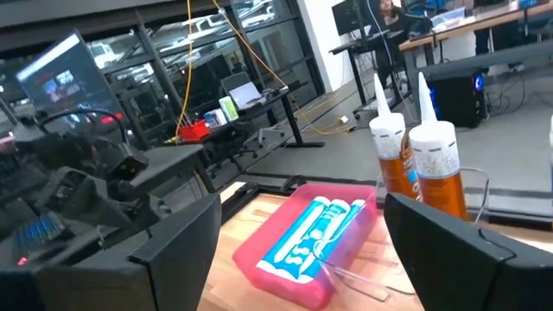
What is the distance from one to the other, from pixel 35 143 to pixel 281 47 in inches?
195.31

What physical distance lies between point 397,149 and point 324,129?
11.352 feet

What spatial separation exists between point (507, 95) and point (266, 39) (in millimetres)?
3453

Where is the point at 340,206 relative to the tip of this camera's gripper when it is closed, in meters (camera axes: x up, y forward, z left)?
(-0.086, 0.475, -0.112)

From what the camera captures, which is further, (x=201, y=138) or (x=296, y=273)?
(x=201, y=138)

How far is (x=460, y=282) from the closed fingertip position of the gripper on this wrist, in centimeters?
5.4

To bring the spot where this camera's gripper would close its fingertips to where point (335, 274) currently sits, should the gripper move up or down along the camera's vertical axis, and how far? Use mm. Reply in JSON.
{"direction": "down", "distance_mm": 137}

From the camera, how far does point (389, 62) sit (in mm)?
3190

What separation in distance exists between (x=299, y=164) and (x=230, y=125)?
0.98m

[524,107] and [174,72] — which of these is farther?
[174,72]

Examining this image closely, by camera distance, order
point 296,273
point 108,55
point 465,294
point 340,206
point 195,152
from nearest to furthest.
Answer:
1. point 465,294
2. point 296,273
3. point 340,206
4. point 195,152
5. point 108,55

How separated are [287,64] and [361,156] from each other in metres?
2.87

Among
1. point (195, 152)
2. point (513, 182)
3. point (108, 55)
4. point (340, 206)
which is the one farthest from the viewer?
point (108, 55)

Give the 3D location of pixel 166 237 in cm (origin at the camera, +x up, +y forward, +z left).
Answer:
(-2.0, 6.9, 2.8)

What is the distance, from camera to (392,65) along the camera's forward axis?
318.3 cm

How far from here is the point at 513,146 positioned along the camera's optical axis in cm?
203.1

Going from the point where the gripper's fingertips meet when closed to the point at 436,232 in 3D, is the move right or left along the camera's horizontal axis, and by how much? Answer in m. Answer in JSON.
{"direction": "right", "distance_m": 0.032}

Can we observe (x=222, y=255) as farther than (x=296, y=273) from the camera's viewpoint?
Yes

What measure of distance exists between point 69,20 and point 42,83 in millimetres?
2511

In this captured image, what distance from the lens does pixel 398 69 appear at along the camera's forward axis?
3.26 meters

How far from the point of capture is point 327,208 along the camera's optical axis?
59.1cm

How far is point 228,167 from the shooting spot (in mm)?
3903

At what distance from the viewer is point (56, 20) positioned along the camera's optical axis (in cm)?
287.9

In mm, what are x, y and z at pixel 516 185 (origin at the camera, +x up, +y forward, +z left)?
(-179, 1685, -1429)

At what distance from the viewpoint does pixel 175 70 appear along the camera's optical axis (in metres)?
3.78

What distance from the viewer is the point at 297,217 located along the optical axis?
0.61 metres

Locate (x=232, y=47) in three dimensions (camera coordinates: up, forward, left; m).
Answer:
(1.675, 4.297, 0.748)
